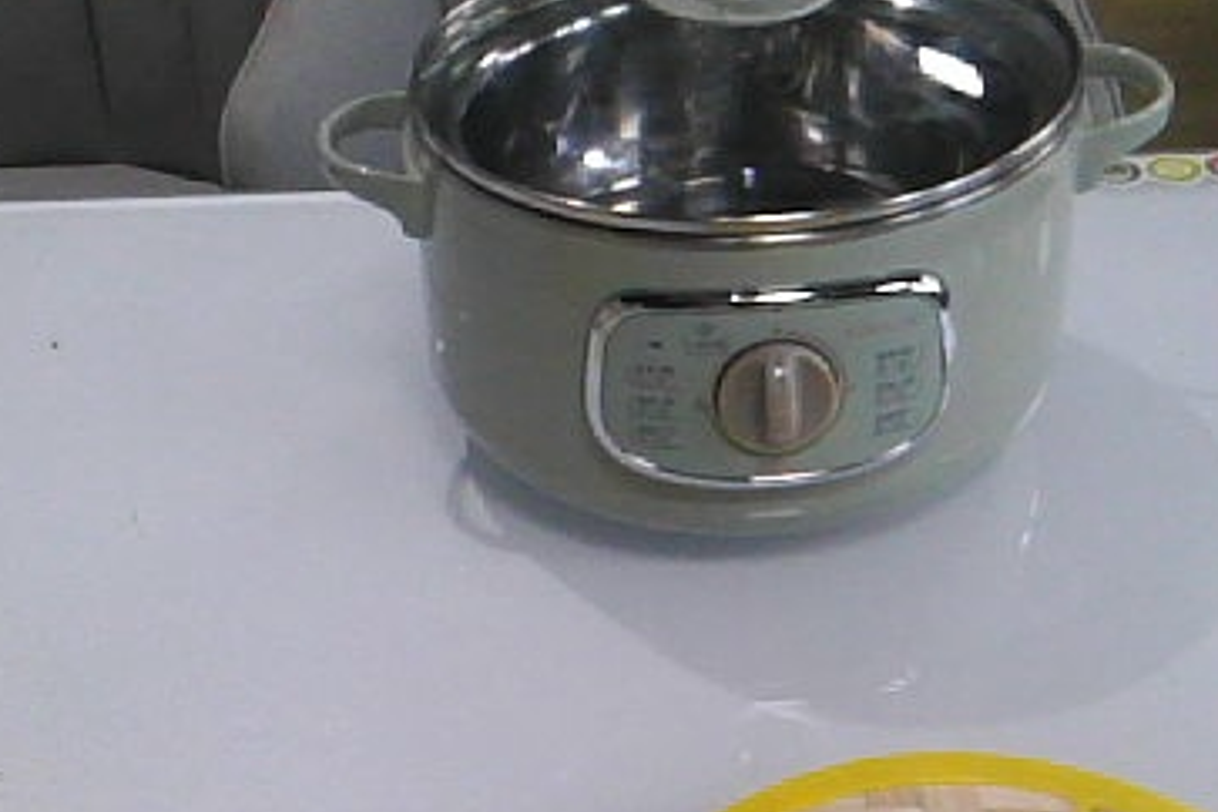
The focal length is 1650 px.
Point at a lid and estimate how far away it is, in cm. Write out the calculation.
Pixel: (609, 52)
Endpoints: (417, 58), (1078, 58)
Size in the image = 1078 − 417 = 661 px
Actual size ≈ 23.4 cm
Distance = focal length × actual size ÷ size in the image = 1650 × 23.4 ÷ 661 = 58.4 cm
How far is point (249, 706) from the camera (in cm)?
56.3
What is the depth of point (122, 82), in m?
1.444
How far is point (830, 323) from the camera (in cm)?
52.1
